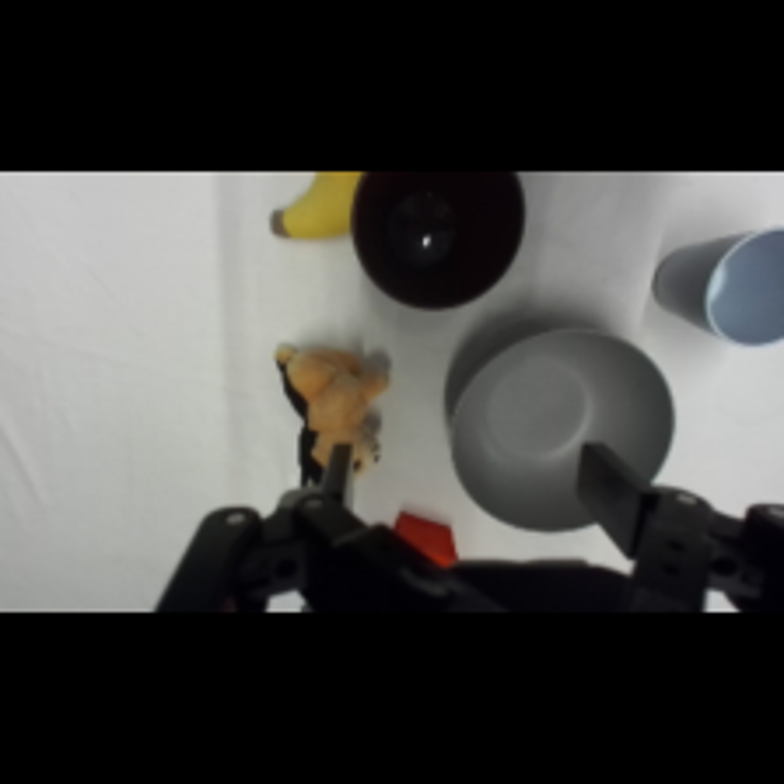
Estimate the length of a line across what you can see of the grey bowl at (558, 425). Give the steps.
Actual size ≈ 17.7 cm
Edge pixels: (468, 493), (649, 362)
Apparent size = √((649 - 468)² + (493 - 362)²) = 223 px
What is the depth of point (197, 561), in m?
0.09
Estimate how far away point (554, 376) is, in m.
0.39
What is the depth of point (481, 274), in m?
0.26
